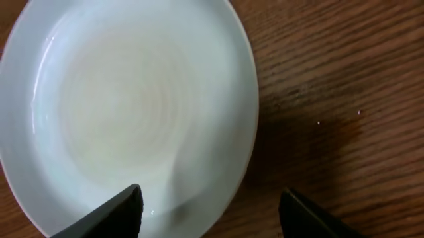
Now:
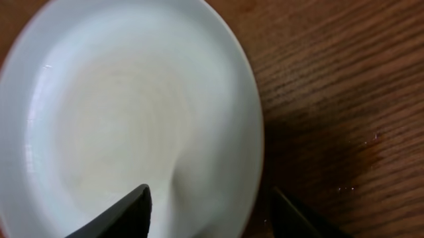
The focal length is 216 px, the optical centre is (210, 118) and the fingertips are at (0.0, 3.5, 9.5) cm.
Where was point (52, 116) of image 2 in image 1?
[57, 86]
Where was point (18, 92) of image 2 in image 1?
[25, 61]
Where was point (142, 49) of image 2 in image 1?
[148, 27]
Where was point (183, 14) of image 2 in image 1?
out of view
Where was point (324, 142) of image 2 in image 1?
[313, 117]
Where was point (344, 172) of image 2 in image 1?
[328, 144]
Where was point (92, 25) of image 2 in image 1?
out of view
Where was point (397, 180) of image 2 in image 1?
[374, 151]
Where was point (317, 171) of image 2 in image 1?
[305, 143]
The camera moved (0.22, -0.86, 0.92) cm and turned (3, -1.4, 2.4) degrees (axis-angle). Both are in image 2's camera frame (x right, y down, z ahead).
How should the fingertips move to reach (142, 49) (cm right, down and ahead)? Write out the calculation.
In image 1: (148, 27)
Lens distortion: small
Without the rotation = (148, 27) rotated by (-3, 1.4, -2.4) degrees = (151, 43)
Disparity in x = 151 - 142 = 9 px, too small to triangulate
Estimated depth ≈ 13.6 cm
Right of the camera = (x - centre x) · depth / focal length = (142 - 210) · 13.6 / 216 = -4.3 cm
Down from the camera = (y - centre y) · depth / focal length = (49 - 118) · 13.6 / 216 = -4.3 cm
Offset = (right, down, depth) - fingertips = (-4.3, -4.3, 13.6) - (0.0, 3.5, 9.5) = (-4.3, -7.8, 4.1) cm
Would the fingertips close on that exact spot? no
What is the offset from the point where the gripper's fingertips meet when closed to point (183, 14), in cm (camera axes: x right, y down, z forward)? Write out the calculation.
In image 1: out of view, so can't triangulate
Estimated depth ≈ 12.9 cm
Right of the camera = (x - centre x) · depth / focal length = (183 - 210) · 12.9 / 216 = -1.6 cm
Down from the camera = (y - centre y) · depth / focal length = (14 - 118) · 12.9 / 216 = -6.2 cm
Offset = (right, down, depth) - fingertips = (-1.6, -6.2, 12.9) - (0.0, 3.5, 9.5) = (-1.6, -9.7, 3.4) cm
Would the fingertips close on that exact spot? no
